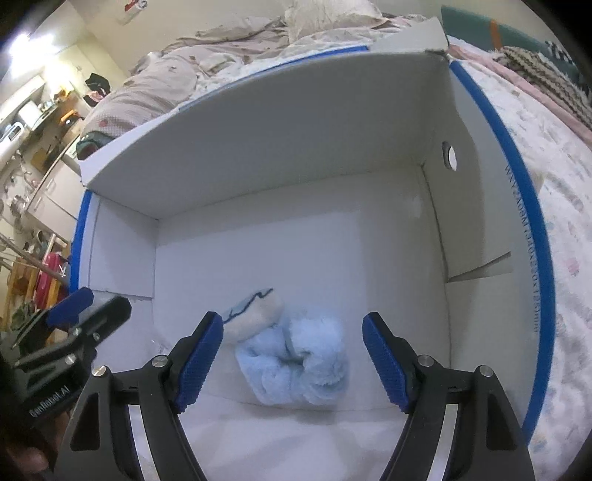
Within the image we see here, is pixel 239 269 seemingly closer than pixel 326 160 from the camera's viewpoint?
No

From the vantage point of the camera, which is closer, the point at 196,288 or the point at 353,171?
the point at 353,171

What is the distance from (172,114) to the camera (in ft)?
0.380

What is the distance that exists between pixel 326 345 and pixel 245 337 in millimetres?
65

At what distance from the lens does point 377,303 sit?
0.172m

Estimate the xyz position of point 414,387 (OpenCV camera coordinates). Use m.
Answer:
(0.041, 0.045, 0.060)

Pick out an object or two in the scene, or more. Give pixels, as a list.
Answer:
- light blue fluffy plush (296, 363)

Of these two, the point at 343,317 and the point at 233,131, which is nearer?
the point at 233,131

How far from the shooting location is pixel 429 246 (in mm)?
166

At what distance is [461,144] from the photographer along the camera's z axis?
9.7 cm

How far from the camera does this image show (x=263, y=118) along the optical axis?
0.132m

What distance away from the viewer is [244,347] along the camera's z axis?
0.164 metres

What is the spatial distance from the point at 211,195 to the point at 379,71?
19.8cm

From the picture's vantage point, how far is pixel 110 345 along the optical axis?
0.175m

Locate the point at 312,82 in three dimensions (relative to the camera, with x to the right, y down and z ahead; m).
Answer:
(0.011, -0.101, 0.104)

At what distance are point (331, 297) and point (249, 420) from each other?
0.132 meters

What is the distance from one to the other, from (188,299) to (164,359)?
0.175m

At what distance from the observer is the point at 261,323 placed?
159mm
